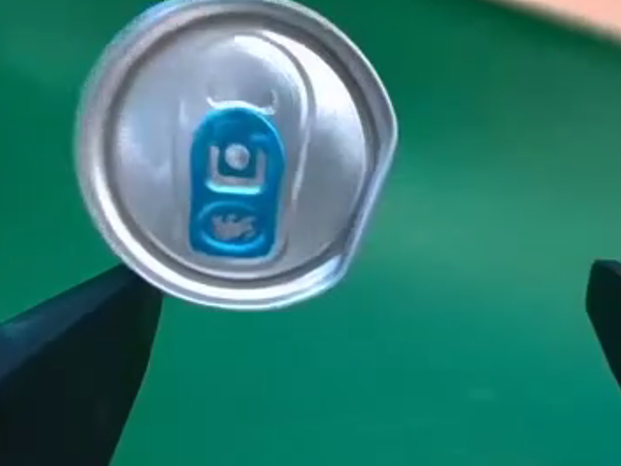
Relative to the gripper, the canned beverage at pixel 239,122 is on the left.
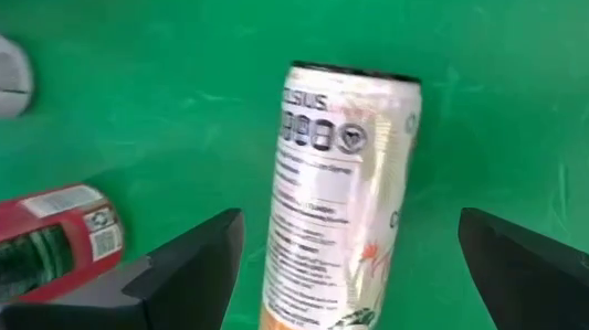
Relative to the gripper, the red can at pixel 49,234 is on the left.
